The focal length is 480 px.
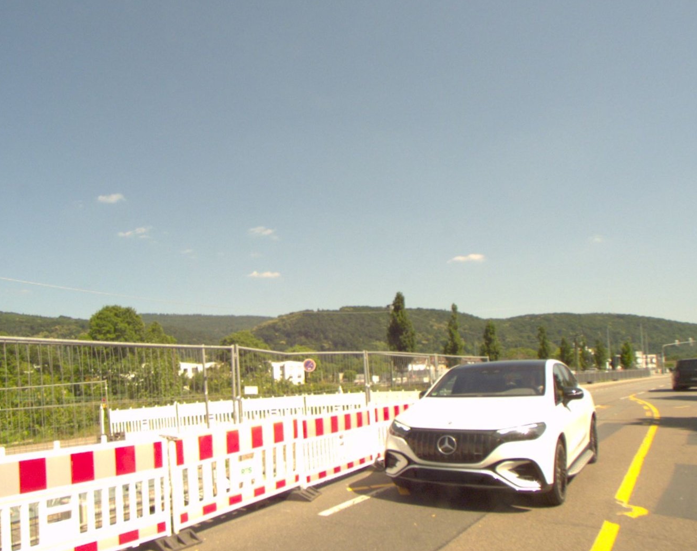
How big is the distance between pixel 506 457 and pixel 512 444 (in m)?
0.20

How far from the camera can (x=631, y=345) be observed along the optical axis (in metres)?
78.4

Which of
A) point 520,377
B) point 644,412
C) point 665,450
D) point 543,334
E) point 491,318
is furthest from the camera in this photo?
point 543,334

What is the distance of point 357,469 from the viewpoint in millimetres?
7089

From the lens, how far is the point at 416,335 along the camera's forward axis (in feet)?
89.1

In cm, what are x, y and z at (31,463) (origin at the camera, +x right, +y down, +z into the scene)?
(-835, 481, 1071)

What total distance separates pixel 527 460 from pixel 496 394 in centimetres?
293

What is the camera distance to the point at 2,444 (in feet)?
47.4

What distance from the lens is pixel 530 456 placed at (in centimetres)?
530

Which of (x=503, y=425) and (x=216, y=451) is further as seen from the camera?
(x=503, y=425)

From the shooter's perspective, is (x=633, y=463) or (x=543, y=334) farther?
(x=543, y=334)

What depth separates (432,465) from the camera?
18.4 ft

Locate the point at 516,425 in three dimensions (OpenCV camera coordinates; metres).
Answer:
(1.84, 1.71, 5.66)

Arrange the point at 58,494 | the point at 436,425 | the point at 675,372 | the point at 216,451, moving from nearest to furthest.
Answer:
the point at 58,494 < the point at 216,451 < the point at 436,425 < the point at 675,372

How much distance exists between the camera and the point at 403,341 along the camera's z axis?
26505mm

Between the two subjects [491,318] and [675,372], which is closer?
[675,372]

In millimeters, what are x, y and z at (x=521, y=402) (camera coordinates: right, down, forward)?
(2205, 1704, 6687)

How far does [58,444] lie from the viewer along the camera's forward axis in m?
14.7

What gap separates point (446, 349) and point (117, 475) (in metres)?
30.9

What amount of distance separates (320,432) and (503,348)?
3430cm

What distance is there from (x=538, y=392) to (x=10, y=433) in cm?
1793

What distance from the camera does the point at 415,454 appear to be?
19.2 feet

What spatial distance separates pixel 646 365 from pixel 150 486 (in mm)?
91122
